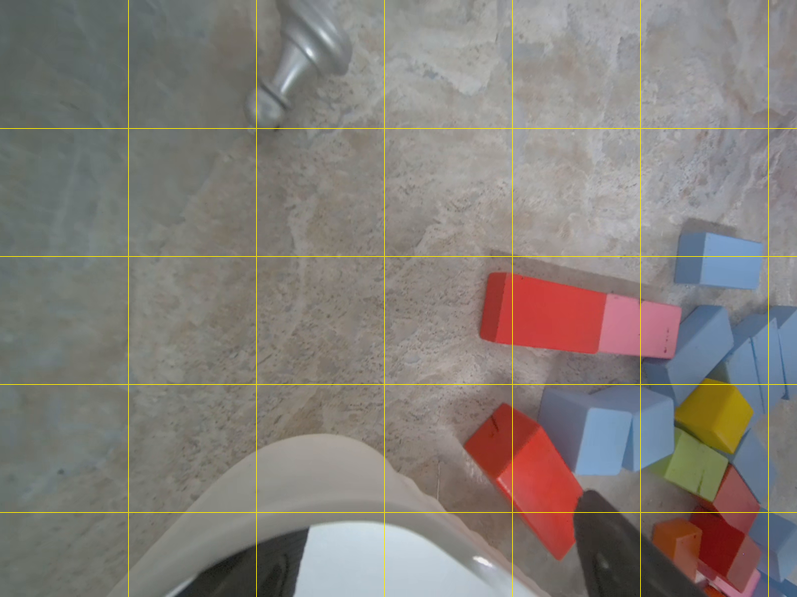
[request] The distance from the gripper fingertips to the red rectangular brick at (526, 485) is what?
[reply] Approximately 0.055 metres
